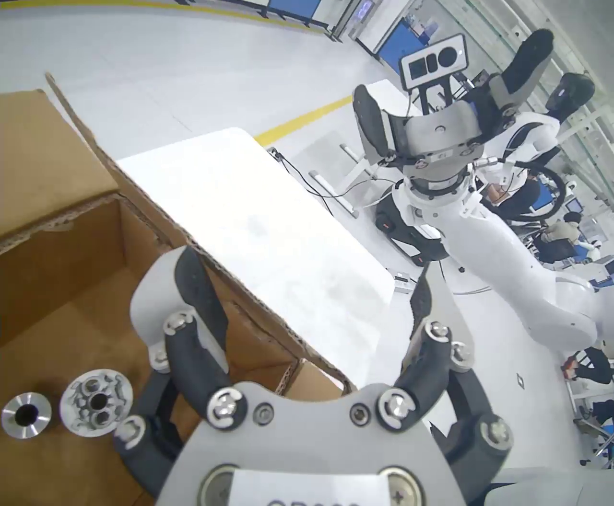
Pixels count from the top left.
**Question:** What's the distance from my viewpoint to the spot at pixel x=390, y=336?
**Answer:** ~146.7 cm

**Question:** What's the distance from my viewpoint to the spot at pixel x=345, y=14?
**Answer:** ~415.2 cm

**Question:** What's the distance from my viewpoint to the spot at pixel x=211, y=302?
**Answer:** ~10.6 cm

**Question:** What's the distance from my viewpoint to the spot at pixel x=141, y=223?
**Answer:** ~20.3 cm

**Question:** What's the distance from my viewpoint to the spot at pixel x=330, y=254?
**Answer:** ~55.4 cm

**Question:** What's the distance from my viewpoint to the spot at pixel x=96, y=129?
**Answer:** ~99.1 cm

